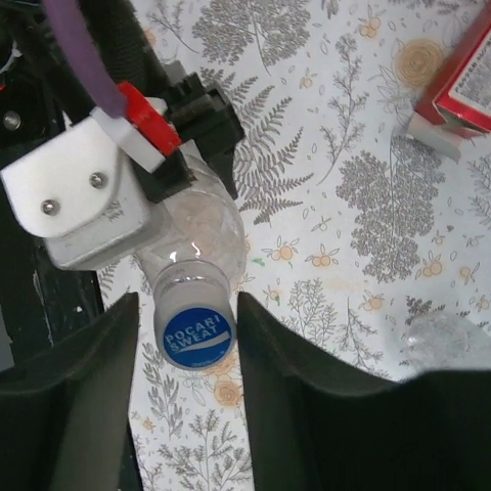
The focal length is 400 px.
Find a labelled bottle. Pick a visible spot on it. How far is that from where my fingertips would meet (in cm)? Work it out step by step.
Where the fingertips would meet: pixel (187, 301), depth ≈ 14.9 cm
Labelled bottle: pixel (194, 263), depth ≈ 16.0 cm
Ahead = object depth − fingertip depth = 16.0 − 14.9 = 1.1 cm
Right of the fingertips ≈ 0.3 cm
Down from the fingertips ≈ -1.4 cm
Distance = √(ahead² + right² + down²) = √(1.1² + 0.3² + (-1.4)²) = 1.8 cm
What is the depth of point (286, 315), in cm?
39.0
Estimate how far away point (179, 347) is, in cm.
14.8
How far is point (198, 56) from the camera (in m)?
0.378
